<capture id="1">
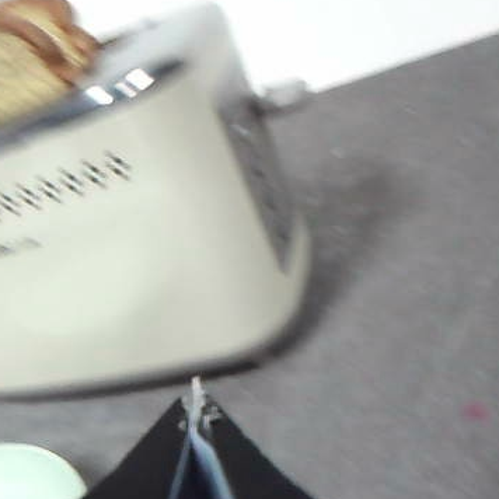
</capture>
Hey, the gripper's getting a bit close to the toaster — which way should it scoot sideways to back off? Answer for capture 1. Right
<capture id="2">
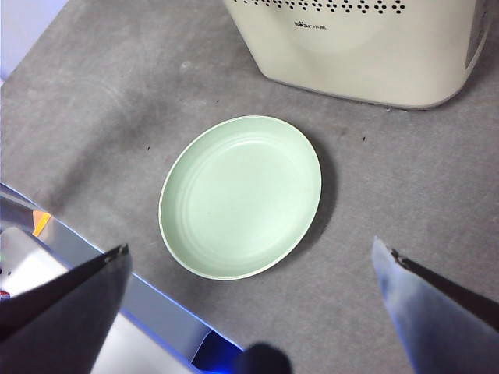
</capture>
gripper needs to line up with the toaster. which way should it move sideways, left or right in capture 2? Right
